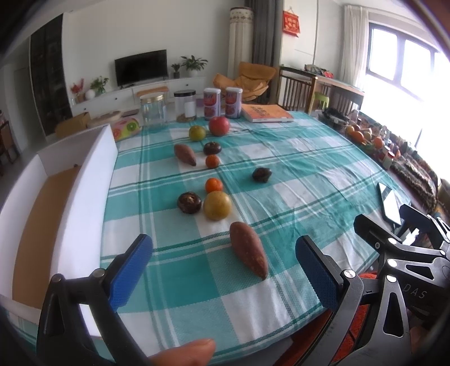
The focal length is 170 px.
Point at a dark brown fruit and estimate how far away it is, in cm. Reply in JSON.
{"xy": [213, 147], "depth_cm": 43.4}
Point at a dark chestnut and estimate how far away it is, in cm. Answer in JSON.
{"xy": [189, 202], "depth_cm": 29.8}
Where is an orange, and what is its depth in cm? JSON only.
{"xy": [213, 184], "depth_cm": 32.8}
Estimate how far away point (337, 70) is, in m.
2.277
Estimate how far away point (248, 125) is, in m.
0.600
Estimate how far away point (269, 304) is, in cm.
18.8
